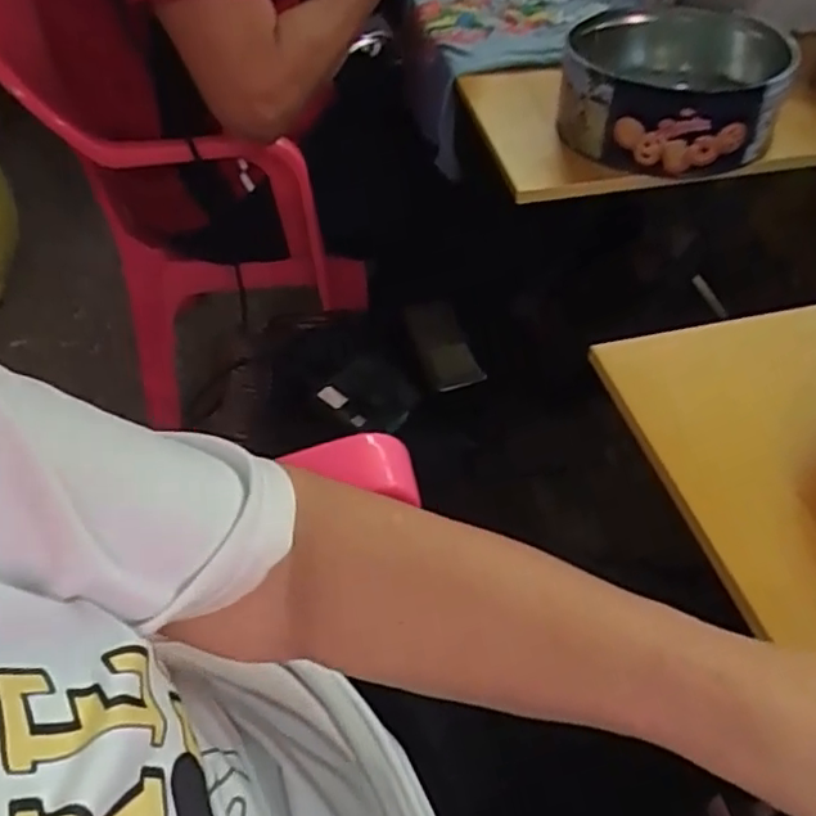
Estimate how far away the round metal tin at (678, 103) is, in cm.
67.3
